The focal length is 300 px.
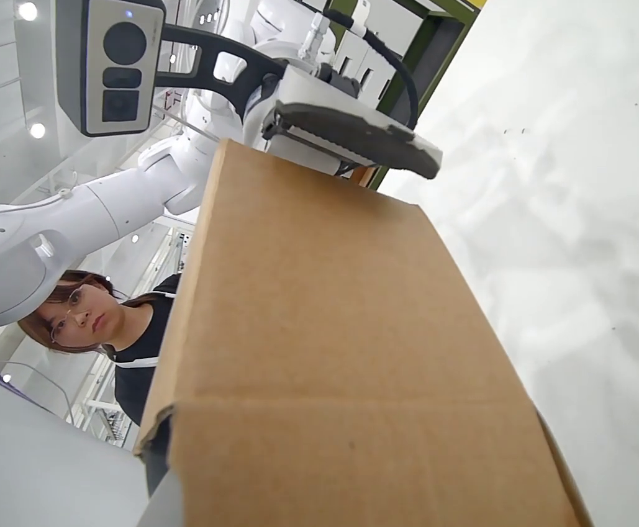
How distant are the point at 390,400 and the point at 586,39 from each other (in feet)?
1.130

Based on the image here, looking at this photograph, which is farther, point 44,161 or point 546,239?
point 44,161

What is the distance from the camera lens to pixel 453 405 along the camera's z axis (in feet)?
0.236

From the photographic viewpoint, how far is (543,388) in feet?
0.683

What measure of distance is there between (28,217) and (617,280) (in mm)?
568

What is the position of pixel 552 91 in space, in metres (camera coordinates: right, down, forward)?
(0.214, -0.157, 0.246)

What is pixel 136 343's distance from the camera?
69.6 cm

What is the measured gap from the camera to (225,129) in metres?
0.300

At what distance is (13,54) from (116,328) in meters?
4.736

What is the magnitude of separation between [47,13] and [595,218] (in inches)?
215.23

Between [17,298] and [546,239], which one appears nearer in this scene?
[546,239]

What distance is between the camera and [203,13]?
5101 millimetres

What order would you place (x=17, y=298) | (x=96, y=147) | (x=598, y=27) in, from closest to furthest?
(x=598, y=27)
(x=17, y=298)
(x=96, y=147)

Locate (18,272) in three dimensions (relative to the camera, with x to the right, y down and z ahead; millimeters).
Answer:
(-359, 11, 341)

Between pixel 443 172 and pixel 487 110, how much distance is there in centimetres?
8.9

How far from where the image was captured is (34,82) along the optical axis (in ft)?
11.241

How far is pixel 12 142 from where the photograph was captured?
349.9cm

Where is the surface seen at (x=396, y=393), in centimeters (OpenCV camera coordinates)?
(1.8, 3.1, 7.1)

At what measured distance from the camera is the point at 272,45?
199 millimetres

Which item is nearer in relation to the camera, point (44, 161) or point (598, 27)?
point (598, 27)

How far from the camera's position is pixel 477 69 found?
35.7cm

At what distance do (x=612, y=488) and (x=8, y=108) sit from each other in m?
5.447

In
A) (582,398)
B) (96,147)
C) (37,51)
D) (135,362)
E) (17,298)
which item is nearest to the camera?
(582,398)
